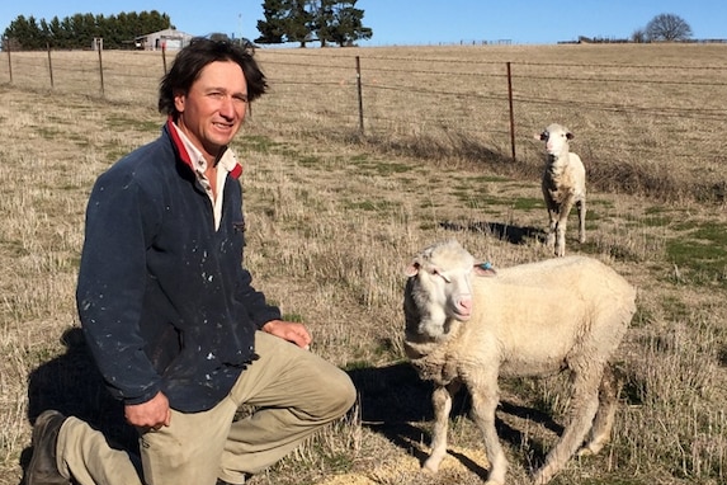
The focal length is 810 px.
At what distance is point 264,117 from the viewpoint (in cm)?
2552

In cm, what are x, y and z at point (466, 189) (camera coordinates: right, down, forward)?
(183, -94, 1428)

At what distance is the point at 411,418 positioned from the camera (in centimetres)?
570

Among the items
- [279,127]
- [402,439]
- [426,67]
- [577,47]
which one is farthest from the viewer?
[577,47]

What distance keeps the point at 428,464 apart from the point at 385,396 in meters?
1.17

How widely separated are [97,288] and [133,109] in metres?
23.9

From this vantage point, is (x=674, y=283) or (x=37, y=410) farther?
(x=674, y=283)

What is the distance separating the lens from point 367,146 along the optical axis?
760 inches

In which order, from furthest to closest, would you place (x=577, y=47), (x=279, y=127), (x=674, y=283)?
(x=577, y=47)
(x=279, y=127)
(x=674, y=283)

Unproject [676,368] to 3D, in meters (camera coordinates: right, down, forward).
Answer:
(2.35, 0.95, 5.86)

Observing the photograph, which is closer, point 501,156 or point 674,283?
point 674,283

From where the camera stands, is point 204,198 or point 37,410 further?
point 37,410

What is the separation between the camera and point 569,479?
4.69 m

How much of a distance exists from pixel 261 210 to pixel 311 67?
121ft

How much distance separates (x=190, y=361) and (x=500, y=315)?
1.84m

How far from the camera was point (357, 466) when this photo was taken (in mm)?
4938

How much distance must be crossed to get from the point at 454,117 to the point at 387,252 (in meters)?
15.4

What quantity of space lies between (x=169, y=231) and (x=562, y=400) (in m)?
3.29

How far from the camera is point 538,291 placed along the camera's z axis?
4865 millimetres

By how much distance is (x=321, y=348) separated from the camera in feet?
22.4

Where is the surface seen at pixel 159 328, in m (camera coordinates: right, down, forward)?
(-0.95, 0.40, 3.87)

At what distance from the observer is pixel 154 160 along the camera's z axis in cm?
370

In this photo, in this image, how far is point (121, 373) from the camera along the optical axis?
11.6 feet
